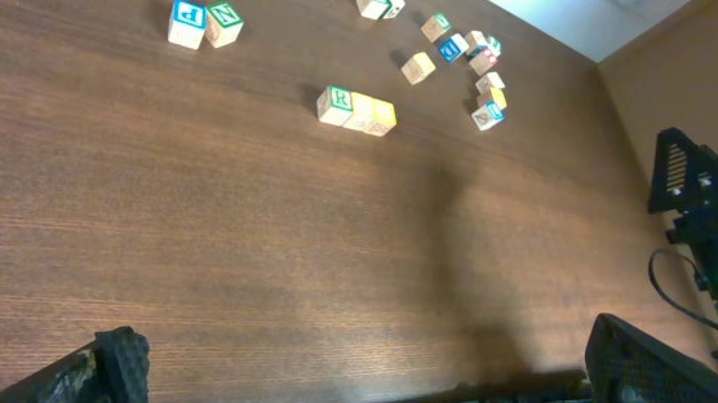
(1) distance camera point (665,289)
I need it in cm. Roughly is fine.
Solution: 81
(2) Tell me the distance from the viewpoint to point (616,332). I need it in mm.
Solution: 85
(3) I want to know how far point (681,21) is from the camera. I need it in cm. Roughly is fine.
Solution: 96
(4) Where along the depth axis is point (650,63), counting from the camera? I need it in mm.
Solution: 1005
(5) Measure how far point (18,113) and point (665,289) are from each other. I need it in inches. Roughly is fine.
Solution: 40
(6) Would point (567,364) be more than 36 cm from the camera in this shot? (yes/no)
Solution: Yes.
